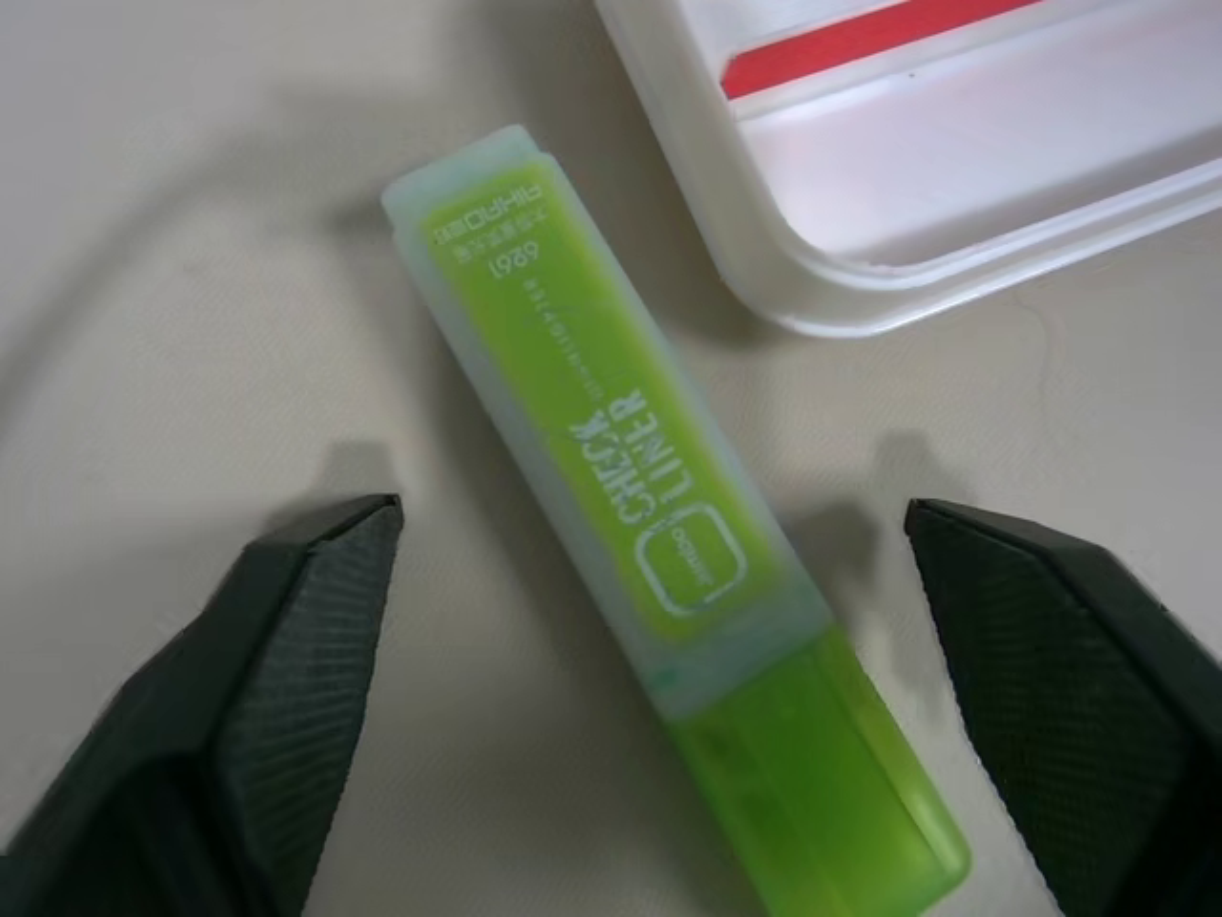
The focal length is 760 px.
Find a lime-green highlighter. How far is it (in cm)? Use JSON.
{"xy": [833, 816], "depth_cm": 8.5}
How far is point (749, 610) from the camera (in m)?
0.089
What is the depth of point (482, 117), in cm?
12.0
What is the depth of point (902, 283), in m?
0.095
